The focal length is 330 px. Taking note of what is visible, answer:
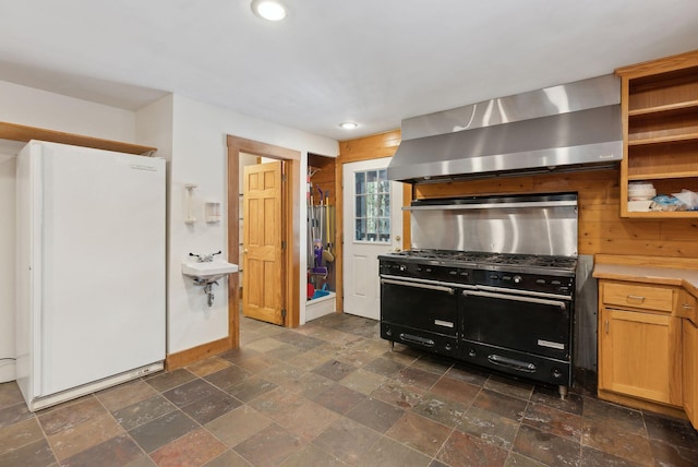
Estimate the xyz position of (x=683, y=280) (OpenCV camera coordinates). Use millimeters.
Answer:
(2066, 293, 2047)

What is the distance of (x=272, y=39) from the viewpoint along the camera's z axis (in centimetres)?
207

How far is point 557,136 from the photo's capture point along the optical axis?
104 inches

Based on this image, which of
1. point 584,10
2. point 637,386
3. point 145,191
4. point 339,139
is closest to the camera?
point 584,10

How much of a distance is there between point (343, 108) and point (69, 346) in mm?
2978

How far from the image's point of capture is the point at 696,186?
8.12ft

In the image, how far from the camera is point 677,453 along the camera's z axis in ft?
6.07

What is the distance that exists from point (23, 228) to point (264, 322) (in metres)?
2.57

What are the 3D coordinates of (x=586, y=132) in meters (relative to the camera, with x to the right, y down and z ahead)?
(1.82, -0.77, 2.54)

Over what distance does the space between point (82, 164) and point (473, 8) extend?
2.79m

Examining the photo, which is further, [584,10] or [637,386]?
[637,386]

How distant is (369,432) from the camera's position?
2055 millimetres

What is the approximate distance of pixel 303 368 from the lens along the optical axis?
2951mm

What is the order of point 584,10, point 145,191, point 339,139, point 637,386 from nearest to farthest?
point 584,10 → point 637,386 → point 145,191 → point 339,139

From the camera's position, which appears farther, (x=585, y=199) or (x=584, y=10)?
(x=585, y=199)

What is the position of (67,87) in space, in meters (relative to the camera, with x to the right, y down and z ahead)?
(-2.37, -1.22, 2.79)

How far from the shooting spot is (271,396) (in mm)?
2475

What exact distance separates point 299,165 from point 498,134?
2.25 m

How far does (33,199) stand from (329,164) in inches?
130

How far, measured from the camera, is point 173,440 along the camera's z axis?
6.50 feet

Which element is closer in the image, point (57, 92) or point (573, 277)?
point (573, 277)

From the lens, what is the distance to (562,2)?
5.68 feet

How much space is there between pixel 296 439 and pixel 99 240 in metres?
2.04
